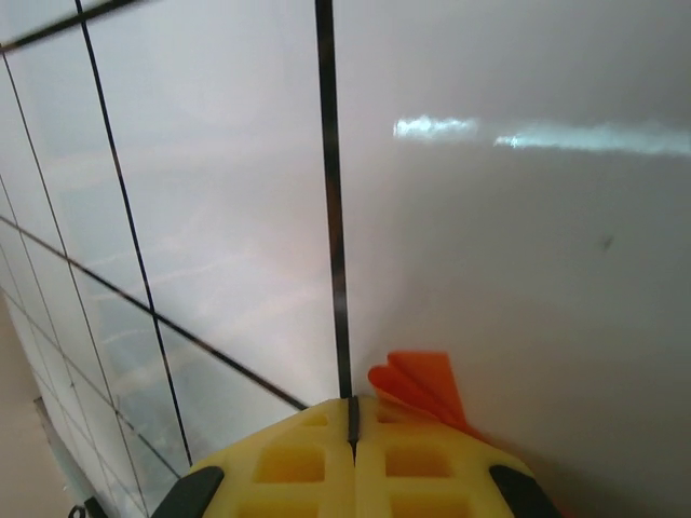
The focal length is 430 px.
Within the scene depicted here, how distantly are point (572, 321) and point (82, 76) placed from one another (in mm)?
158

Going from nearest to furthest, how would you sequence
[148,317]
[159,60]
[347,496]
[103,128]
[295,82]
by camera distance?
1. [347,496]
2. [295,82]
3. [159,60]
4. [103,128]
5. [148,317]

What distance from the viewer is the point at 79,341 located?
273 millimetres

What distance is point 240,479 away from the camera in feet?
0.199

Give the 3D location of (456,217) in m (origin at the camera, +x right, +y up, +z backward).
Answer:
(0.017, 0.007, -0.064)

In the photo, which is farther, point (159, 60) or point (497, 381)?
point (159, 60)

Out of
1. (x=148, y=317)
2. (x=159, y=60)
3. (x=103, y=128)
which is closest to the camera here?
(x=159, y=60)

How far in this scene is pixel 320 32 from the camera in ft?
0.229

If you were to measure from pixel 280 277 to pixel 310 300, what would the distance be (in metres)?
0.010

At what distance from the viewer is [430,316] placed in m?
0.073

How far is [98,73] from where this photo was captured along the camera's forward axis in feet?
0.427

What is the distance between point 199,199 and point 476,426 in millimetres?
86

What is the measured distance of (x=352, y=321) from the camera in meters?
0.087

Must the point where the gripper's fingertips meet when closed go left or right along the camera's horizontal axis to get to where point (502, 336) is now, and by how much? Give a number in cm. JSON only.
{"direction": "right", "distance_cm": 2.2}

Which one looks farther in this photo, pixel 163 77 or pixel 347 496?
pixel 163 77

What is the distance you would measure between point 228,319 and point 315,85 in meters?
0.074

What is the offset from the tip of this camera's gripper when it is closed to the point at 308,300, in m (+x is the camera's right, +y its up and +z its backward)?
(-0.010, 0.026, -0.002)

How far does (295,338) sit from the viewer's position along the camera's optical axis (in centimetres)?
10.3

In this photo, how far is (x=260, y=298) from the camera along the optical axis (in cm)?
10.8

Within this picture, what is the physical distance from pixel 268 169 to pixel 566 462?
0.075 m

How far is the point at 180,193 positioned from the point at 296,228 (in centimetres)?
4.8

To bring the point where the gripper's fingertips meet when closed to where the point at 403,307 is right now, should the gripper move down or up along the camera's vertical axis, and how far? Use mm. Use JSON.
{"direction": "up", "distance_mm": 27}

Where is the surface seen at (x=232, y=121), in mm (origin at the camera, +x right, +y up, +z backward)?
(-25, 31, -93)

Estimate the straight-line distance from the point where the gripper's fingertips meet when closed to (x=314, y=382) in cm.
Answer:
1.5

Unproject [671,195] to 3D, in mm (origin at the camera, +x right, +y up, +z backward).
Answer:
(35, 7, -46)

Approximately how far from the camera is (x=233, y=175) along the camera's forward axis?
0.324ft
